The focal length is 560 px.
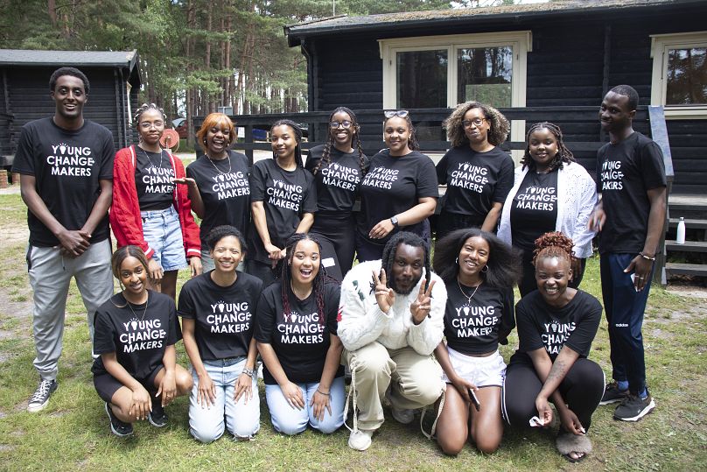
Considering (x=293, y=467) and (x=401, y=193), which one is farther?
(x=401, y=193)

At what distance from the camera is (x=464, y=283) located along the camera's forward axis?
3.41 meters

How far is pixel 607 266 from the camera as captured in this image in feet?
11.2

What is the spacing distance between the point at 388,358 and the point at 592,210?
5.20 ft

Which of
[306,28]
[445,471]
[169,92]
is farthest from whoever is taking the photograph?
[169,92]

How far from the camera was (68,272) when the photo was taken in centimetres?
356

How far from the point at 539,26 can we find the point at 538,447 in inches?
293

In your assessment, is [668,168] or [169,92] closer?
[668,168]

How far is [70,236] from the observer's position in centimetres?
338

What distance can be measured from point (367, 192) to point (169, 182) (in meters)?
1.31

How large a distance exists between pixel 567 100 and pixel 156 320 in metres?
7.64

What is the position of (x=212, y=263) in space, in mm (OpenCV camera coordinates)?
(-992, 190, 3912)

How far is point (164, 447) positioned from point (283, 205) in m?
1.65

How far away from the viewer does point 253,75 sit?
3806 cm

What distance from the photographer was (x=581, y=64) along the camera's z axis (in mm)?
8695

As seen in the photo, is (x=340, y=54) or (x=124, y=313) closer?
(x=124, y=313)

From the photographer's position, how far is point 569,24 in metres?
8.62

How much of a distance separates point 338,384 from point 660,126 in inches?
195

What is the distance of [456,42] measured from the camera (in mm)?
9141

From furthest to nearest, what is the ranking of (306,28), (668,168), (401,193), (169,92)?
(169,92) > (306,28) > (668,168) > (401,193)

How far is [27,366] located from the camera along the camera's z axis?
4145 millimetres

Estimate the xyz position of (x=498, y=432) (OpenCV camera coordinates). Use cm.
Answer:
(79, 108, 306)

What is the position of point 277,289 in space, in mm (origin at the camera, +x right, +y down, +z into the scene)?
(-460, 325, 3389)
